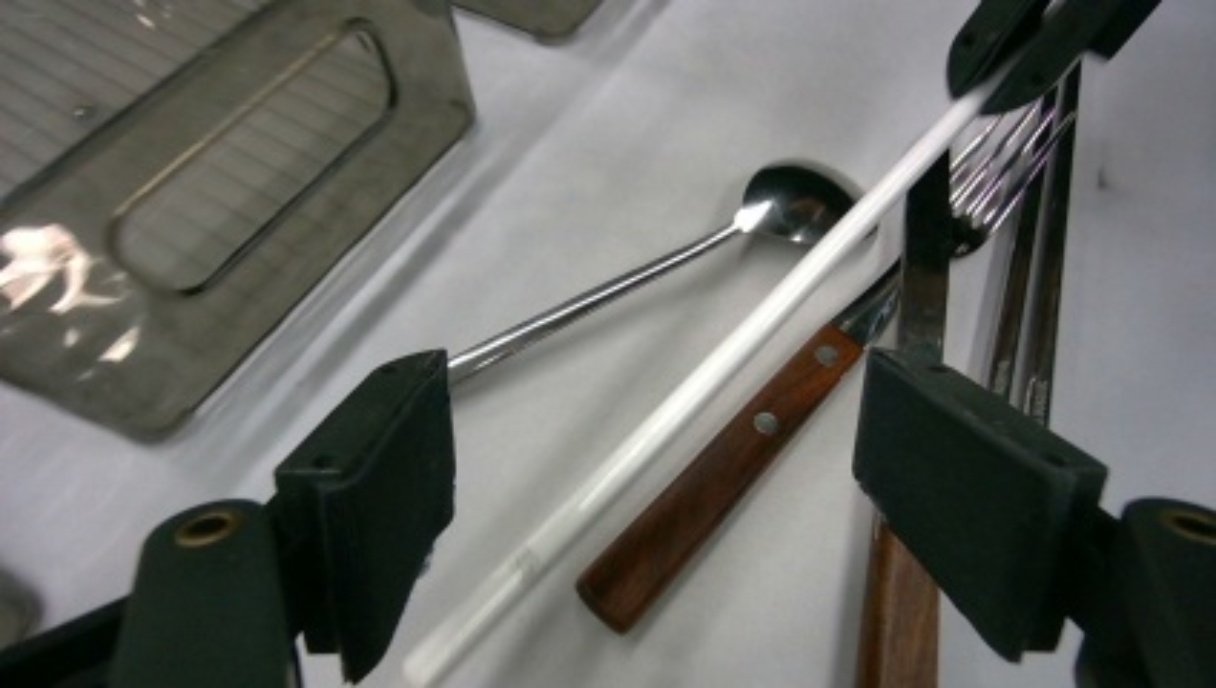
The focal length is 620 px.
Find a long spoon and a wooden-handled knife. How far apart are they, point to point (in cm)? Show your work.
Long spoon: pixel (646, 270), depth ≈ 18.6 cm
Wooden-handled knife: pixel (718, 474), depth ≈ 15.3 cm
Gap across the image ≈ 5.6 cm
Depth gap = 18.6 − 15.3 = 3.3 cm
Total distance = √(gap across the image² + depth gap²) = √(5.6² + 3.3²) = 6.5 cm
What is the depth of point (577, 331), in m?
0.185
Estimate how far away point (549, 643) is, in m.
0.145
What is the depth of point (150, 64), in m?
0.242
